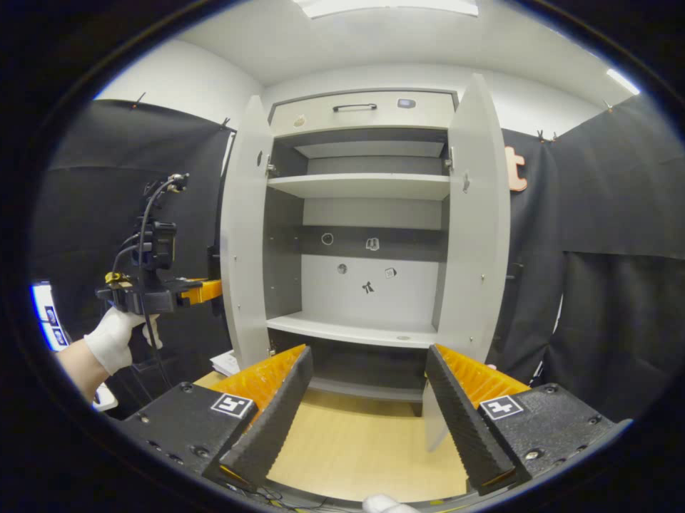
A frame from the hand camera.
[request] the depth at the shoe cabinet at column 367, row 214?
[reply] 80.7 cm.
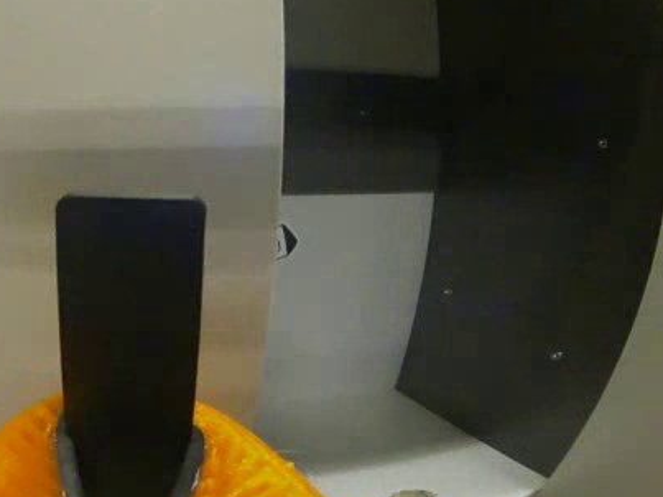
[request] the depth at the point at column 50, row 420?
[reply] 11.1 cm.
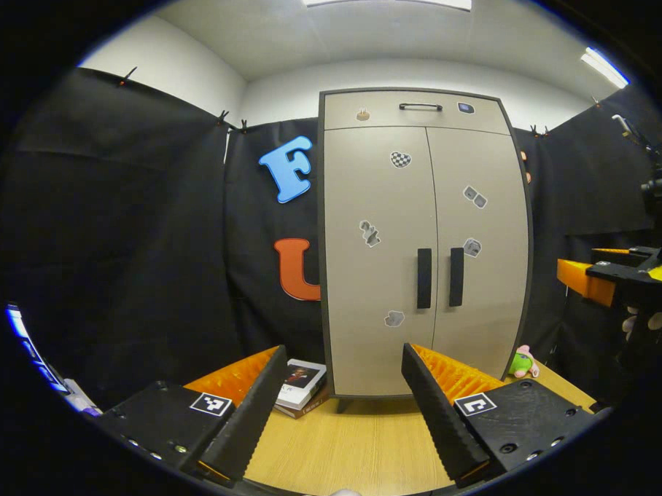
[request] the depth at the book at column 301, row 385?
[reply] 61.2 cm.
